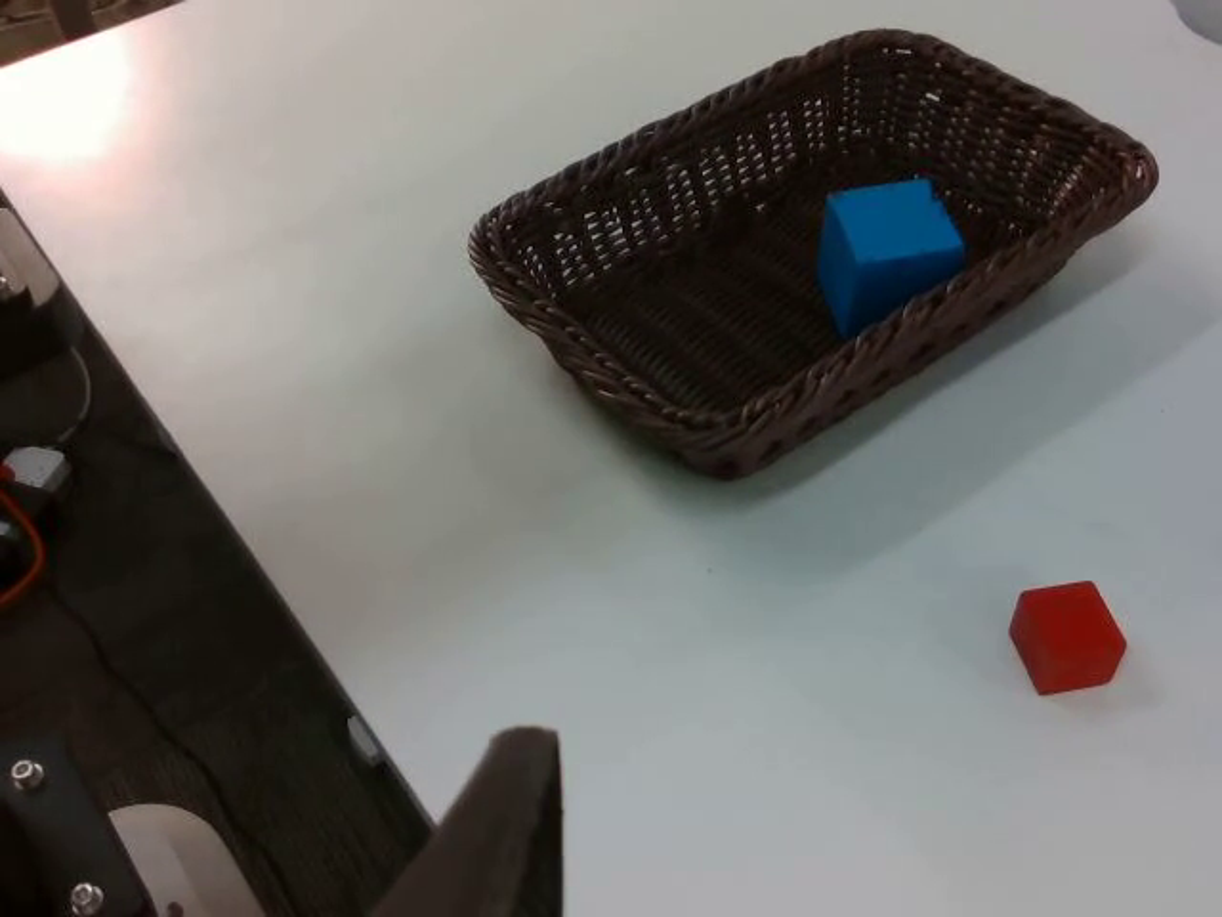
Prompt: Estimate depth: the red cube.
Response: 42.7 cm

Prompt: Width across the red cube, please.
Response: 3.8 cm

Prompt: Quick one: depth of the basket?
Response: 53.2 cm

